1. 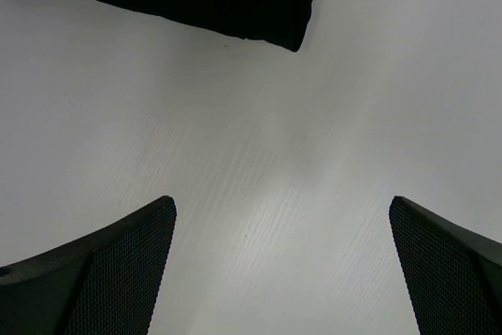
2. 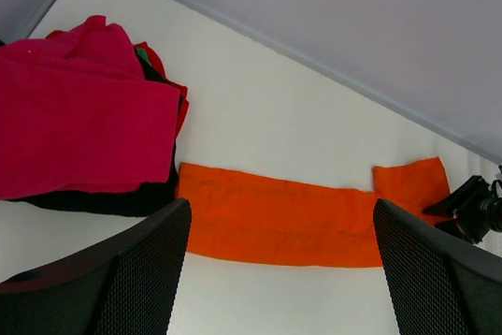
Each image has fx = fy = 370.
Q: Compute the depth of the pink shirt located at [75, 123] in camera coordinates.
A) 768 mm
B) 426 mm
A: B) 426 mm
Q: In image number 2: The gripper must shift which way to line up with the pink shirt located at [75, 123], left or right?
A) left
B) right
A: A) left
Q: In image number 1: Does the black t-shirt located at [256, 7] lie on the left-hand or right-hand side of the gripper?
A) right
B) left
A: B) left
